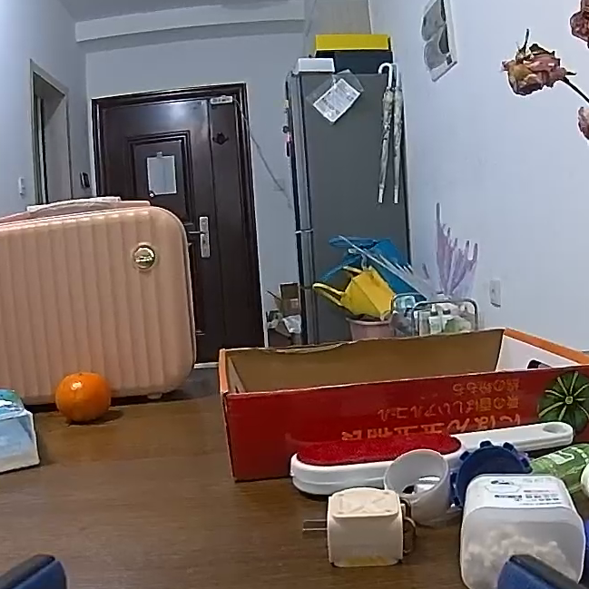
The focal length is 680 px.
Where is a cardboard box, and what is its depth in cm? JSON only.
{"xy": [285, 399], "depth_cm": 52.4}
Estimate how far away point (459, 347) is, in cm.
74.6
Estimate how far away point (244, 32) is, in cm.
467.8
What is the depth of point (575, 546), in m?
0.323
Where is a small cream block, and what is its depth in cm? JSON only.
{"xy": [366, 518], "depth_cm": 37.7}
